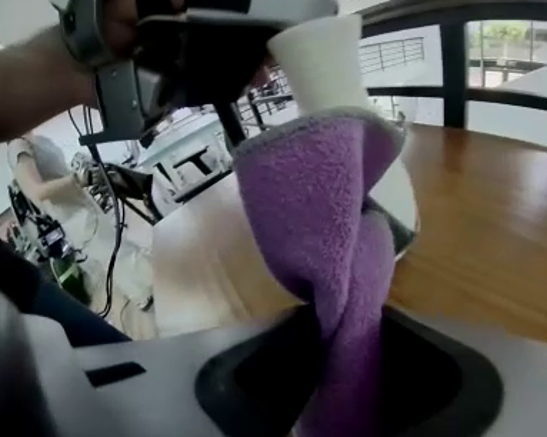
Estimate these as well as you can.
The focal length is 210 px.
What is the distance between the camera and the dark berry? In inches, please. No dark berry visible.
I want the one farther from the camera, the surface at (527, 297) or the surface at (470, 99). surface at (470, 99)
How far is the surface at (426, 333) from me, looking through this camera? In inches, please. 2.4
